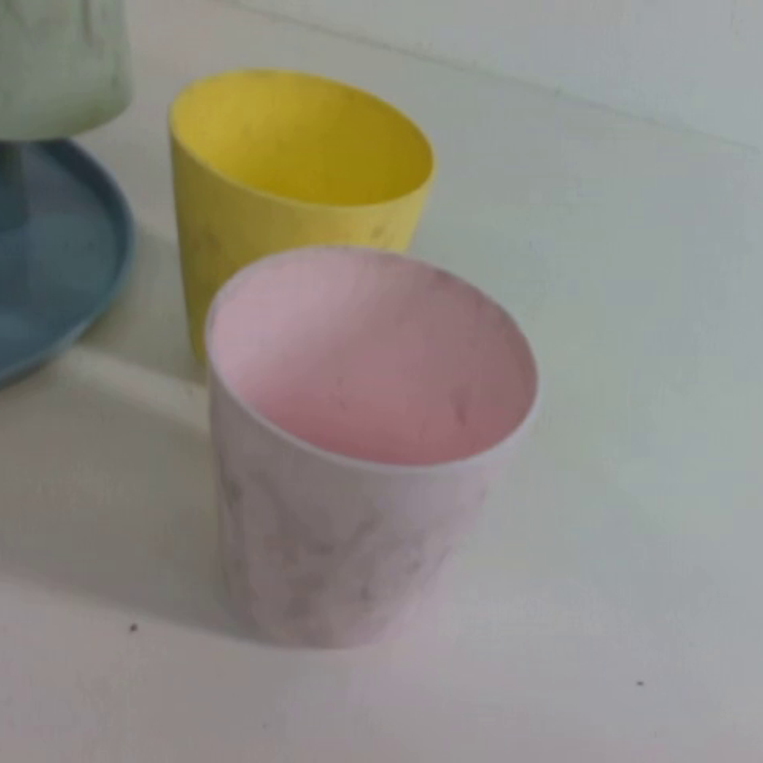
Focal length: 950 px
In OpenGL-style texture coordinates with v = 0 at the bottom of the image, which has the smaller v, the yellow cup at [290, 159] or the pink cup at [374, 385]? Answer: the pink cup
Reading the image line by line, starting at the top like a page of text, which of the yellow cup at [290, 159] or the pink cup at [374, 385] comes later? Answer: the pink cup
